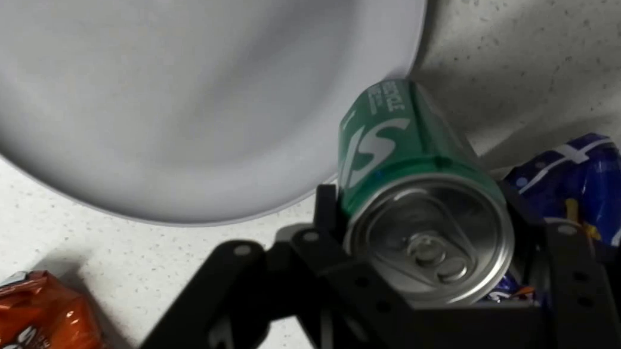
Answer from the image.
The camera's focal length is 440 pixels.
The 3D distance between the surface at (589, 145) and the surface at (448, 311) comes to 17.1 cm.
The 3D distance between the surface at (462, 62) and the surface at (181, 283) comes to 23.9 cm.
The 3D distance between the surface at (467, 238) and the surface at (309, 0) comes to 14.3 cm.
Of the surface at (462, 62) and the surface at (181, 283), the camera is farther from the surface at (181, 283).
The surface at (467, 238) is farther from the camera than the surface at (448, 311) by 4.8 cm.
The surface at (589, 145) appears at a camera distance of 21.3 cm.
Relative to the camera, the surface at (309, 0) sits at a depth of 21.6 cm.
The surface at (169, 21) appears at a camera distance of 22.7 cm.
